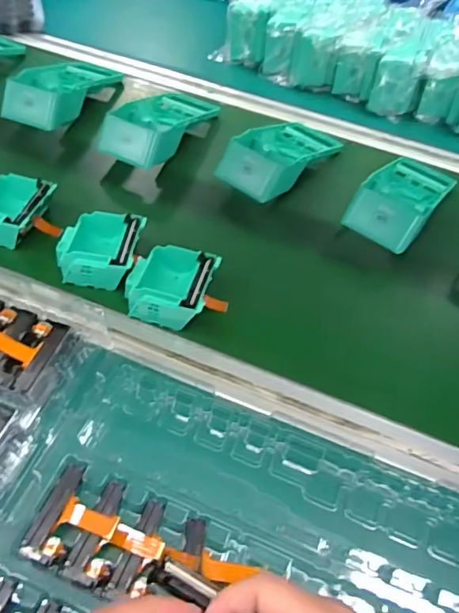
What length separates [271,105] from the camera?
74.6cm

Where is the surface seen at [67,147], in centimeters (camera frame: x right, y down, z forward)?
(-21.5, -21.1, 65.3)

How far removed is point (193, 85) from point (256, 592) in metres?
0.727

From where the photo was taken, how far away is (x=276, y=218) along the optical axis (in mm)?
602

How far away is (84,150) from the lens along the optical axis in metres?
0.653

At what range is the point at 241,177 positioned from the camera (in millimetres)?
573

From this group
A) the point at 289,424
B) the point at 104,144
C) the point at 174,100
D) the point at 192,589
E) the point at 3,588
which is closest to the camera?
the point at 192,589

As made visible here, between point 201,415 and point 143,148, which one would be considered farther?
point 143,148

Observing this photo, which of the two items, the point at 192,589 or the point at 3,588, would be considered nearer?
the point at 192,589

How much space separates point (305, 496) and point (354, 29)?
0.674m

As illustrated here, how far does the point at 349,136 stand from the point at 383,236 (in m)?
0.246

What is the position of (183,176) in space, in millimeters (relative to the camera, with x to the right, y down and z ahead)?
(-58, -167, 628)

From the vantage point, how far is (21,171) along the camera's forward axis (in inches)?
24.17

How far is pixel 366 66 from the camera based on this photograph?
2.375 feet

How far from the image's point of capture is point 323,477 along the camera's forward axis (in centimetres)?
39.2

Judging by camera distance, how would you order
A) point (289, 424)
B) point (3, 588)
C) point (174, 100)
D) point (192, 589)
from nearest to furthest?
point (192, 589), point (3, 588), point (289, 424), point (174, 100)

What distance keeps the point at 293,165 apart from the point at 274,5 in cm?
34.0

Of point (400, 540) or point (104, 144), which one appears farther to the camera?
point (104, 144)

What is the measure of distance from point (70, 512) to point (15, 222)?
0.965 ft

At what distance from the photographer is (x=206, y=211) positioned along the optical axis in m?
0.588

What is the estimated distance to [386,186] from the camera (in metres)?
0.618

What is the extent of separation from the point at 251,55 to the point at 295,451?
661 millimetres

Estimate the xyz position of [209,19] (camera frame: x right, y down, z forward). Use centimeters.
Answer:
(-4.4, -63.1, 107.9)
